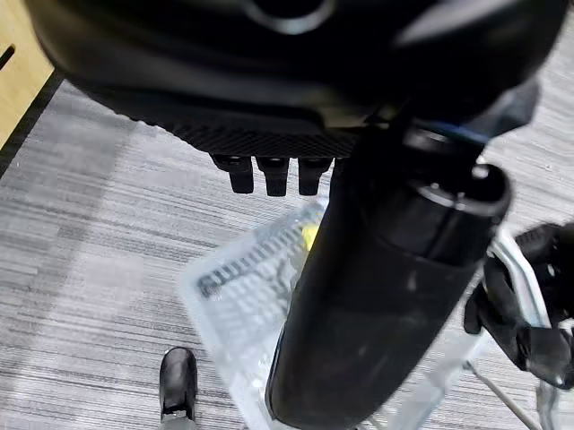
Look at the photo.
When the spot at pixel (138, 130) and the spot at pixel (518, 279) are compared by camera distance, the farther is the spot at pixel (138, 130).
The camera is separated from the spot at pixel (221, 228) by 70.5 centimetres.
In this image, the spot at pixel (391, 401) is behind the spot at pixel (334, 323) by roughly 58.0 centimetres.
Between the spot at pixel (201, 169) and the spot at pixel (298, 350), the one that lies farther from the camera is the spot at pixel (201, 169).
